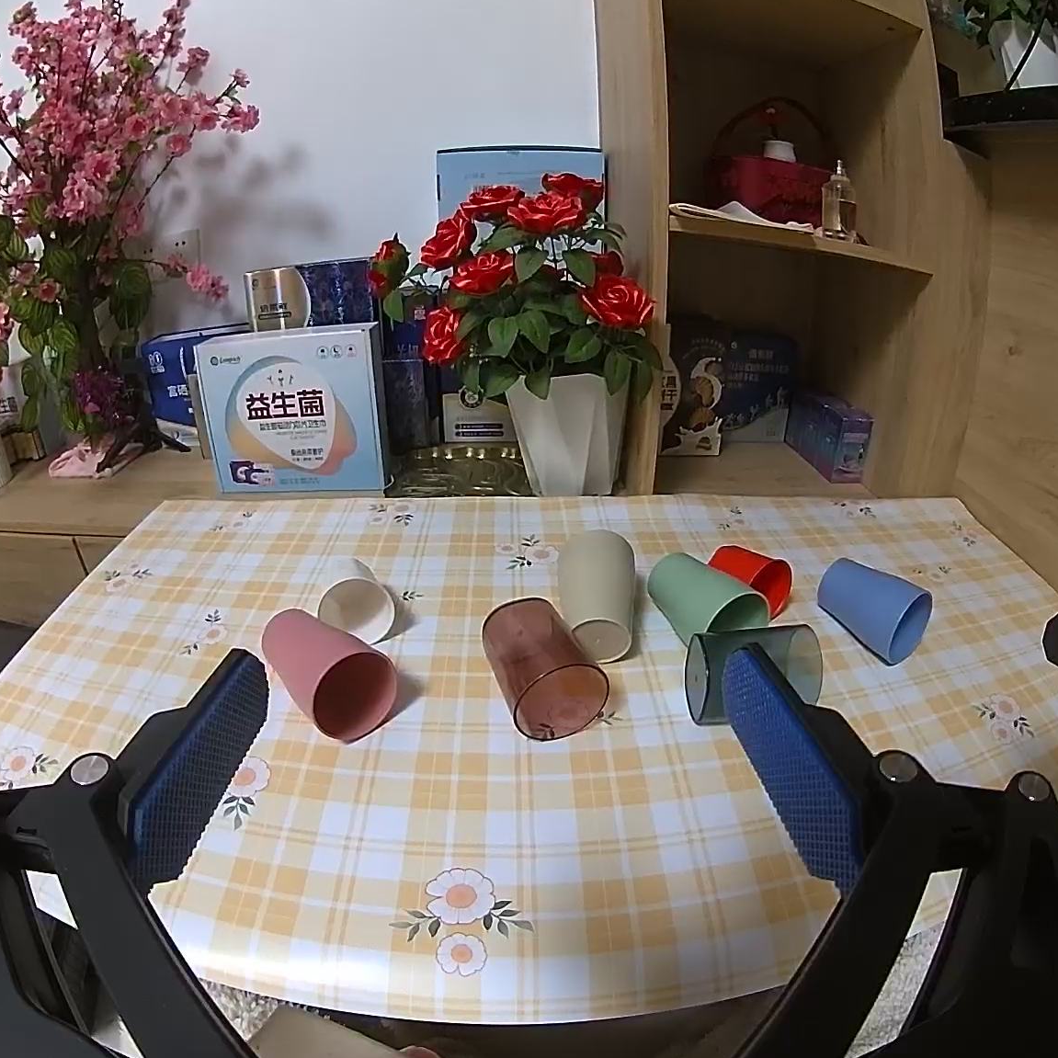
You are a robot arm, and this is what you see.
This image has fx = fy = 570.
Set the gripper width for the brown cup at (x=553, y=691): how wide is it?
6.2 cm

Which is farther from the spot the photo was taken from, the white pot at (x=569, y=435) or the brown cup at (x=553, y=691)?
the white pot

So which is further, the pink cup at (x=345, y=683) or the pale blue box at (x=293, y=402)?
the pale blue box

